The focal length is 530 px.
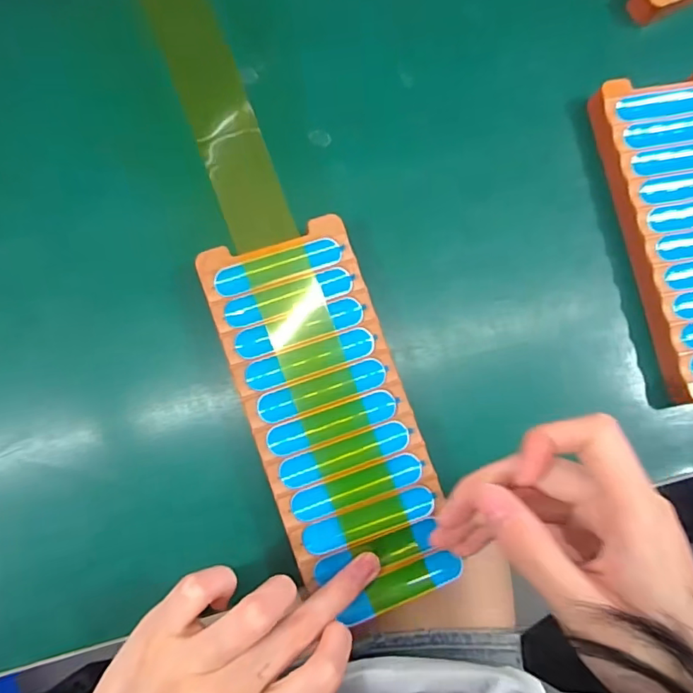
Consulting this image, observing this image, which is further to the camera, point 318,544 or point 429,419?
point 429,419

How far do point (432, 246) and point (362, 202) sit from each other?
4.4 centimetres

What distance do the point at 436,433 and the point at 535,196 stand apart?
139 mm

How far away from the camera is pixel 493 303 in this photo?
28.3 cm

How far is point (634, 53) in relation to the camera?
0.33 meters

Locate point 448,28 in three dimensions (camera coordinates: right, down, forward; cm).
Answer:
(5.6, -17.5, 31.3)

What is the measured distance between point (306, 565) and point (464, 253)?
17.6cm

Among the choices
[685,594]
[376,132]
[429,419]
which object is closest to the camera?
[685,594]

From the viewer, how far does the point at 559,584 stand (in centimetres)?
17.4

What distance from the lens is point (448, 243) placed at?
28.7 cm

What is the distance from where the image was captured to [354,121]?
29.5 centimetres

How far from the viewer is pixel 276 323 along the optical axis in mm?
244

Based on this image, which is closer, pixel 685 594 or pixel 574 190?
pixel 685 594

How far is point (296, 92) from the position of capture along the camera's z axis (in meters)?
0.29

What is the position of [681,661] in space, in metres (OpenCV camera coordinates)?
(0.105, 0.100, 0.164)

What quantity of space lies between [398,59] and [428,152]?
5.5cm

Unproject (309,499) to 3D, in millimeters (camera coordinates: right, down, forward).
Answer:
(-17, 70, 236)

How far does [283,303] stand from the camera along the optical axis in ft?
0.81

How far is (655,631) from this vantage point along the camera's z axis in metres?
0.17

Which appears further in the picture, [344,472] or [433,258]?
[433,258]

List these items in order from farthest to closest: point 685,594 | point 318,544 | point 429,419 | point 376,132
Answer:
point 376,132, point 429,419, point 318,544, point 685,594

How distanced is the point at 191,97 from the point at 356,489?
19.4 cm

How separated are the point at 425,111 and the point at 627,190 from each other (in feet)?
0.38
